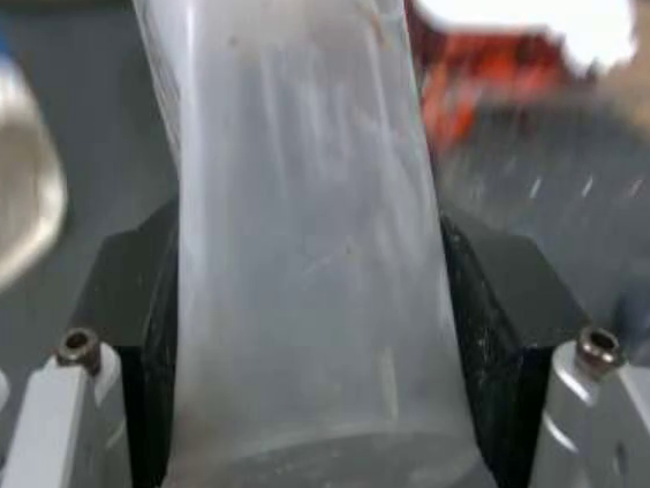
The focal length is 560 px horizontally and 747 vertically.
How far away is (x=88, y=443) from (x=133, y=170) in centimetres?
14.7

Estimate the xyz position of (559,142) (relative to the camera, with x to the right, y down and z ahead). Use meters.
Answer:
(0.111, -0.037, 0.279)

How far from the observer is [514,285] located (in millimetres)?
100

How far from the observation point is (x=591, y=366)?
0.09 meters

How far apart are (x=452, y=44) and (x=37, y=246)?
0.19 m

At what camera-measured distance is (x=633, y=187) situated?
0.888ft

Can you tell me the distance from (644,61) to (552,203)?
8.9cm

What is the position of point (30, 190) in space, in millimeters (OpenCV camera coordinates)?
(-89, -12, 160)

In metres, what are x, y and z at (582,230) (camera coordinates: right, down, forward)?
(0.105, -0.005, 0.244)

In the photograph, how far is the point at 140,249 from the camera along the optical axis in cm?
10.1

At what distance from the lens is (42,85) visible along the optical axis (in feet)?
0.73

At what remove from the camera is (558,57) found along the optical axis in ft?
0.91

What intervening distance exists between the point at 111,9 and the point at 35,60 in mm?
48

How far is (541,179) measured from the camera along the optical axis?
0.26 m

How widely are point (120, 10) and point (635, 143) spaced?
262 millimetres

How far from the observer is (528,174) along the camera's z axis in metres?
0.26

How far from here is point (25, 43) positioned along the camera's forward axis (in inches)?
9.27
